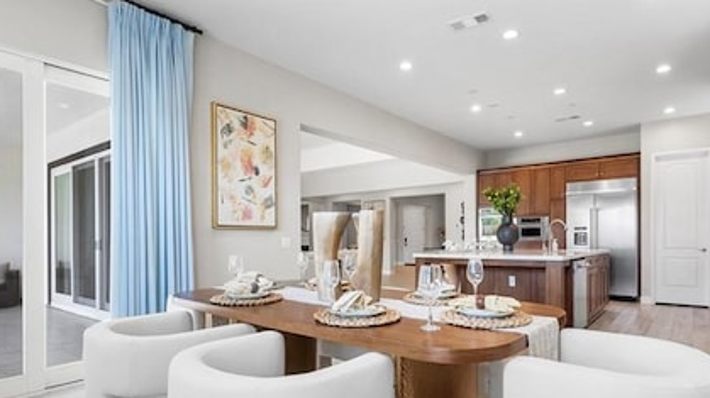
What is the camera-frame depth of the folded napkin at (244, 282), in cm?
222.7
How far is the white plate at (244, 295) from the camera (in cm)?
214.3
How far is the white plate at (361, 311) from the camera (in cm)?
168.1
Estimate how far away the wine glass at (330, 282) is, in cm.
200.6
